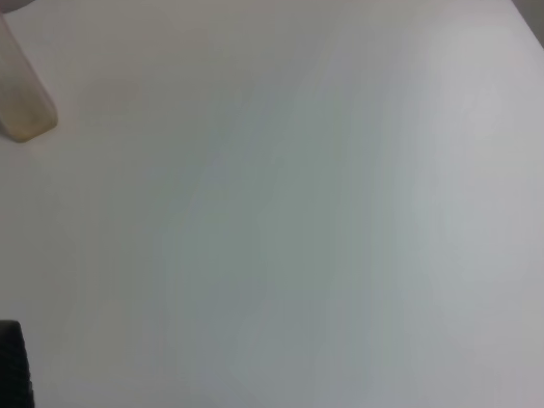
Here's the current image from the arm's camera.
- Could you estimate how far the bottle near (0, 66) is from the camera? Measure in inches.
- 19.3 in
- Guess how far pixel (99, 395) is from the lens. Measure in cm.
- 38.0 cm
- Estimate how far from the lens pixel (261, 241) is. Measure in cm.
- 44.1 cm
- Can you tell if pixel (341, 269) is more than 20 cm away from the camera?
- yep
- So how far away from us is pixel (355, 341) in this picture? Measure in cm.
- 38.5 cm
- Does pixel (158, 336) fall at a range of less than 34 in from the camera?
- yep
